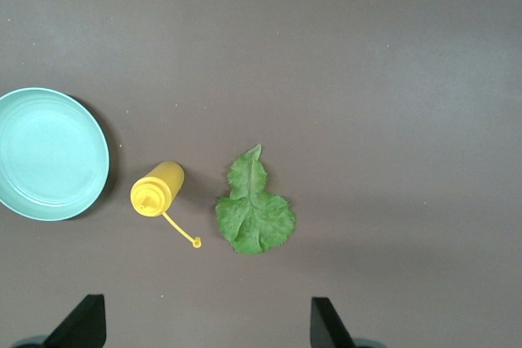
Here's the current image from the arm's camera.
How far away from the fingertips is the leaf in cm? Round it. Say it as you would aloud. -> thirty-eight centimetres
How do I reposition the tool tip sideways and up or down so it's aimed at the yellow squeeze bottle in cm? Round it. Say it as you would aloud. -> left: eight centimetres, then up: one centimetre
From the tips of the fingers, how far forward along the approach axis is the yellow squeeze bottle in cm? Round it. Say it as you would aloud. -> twenty-three centimetres
